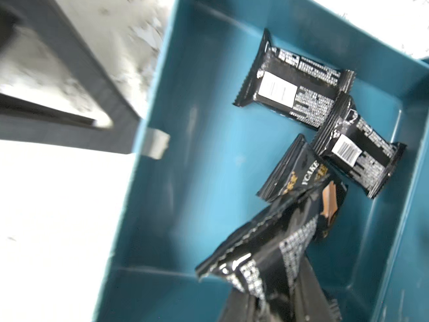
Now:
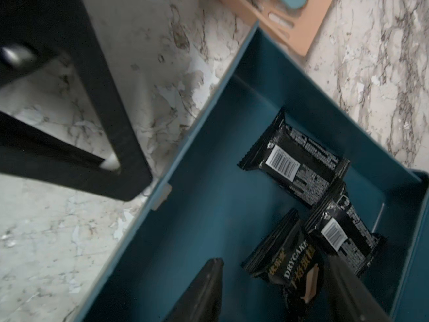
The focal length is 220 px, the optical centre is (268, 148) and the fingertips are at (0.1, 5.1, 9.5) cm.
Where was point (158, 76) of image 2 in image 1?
[130, 17]
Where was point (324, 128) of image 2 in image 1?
[318, 41]
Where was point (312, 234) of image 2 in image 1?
[323, 155]
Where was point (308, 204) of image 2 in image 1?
[314, 127]
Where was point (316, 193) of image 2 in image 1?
[320, 114]
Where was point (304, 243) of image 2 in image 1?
[315, 164]
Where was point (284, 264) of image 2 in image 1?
[297, 185]
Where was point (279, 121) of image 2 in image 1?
[264, 45]
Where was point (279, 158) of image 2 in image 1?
[273, 85]
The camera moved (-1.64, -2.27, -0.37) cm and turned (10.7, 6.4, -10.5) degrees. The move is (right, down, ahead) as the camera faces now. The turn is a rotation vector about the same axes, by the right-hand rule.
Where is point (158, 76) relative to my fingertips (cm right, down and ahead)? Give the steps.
Match in image 1: (130, 17)
Lens distortion: small
With the camera's turn undone = (130, 17) rotated by (-10.7, -6.4, 10.5) degrees = (132, 37)
Parallax in y = 37 - 76 = -39 px
Pixels from centre = 37 - 148 = -111 px
Depth = (focal length · move down - pixels from centre · move ahead) / parallax = (220 · (-2.27) - (-111) · (-0.37)) / (-39) = (-499.4 - 41.07) / (-39) = -540.47 / (-39) = 13.9 cm
Right of the camera ≈ -7.1 cm
Down from the camera ≈ -4.2 cm
From the fingertips = (right, down, depth) - fingertips = (-7.1, -4.2, 13.9) - (0.1, 5.1, 9.5) = (-7.2, -9.3, 4.4) cm
Would the fingertips close on that exact spot? no
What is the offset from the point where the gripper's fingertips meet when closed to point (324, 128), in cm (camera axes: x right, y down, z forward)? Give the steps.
Match in image 1: (318, 41)
Lens distortion: small, but non-square pixels can throw off triangulation
Estimated depth ≈ 16.8 cm
Right of the camera = (x - centre x) · depth / focal length = (324 - 268) · 16.8 / 220 = 4.3 cm
Down from the camera = (y - centre y) · depth / focal length = (128 - 148) · 16.8 / 220 = -1.5 cm
From the fingertips = (right, down, depth) - fingertips = (4.3, -1.5, 16.8) - (0.1, 5.1, 9.5) = (4.2, -6.6, 7.3) cm
Would the fingertips close on that exact spot? no
